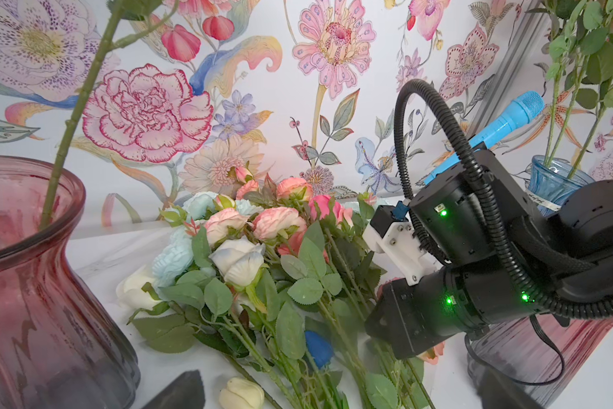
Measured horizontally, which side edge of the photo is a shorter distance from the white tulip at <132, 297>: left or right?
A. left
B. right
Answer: A
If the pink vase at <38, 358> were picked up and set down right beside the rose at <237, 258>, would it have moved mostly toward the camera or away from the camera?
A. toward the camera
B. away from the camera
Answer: B
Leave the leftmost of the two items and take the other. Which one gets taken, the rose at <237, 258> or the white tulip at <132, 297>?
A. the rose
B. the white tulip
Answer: A
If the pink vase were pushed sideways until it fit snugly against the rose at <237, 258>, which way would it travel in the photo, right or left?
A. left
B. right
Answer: B
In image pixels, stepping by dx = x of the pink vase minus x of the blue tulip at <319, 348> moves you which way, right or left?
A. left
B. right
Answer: A
